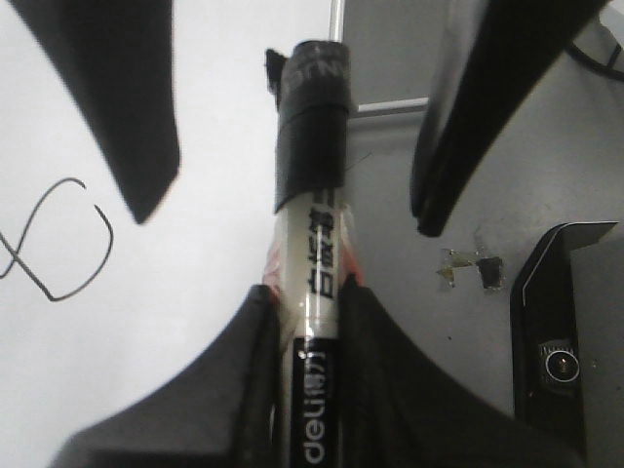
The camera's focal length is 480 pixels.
the surface at column 463, row 401 depth value	7.3 cm
depth at the surface at column 487, row 361	99.5 cm
the round socket at column 562, row 366/the surface at column 75, row 193 farther from lens	the round socket at column 562, row 366
viewer distance to the surface at column 470, row 289	106.1 cm
straight-line distance the round socket at column 562, row 366 to the surface at column 463, row 401	84.1 cm
viewer distance to the surface at column 531, row 63	7.9 cm
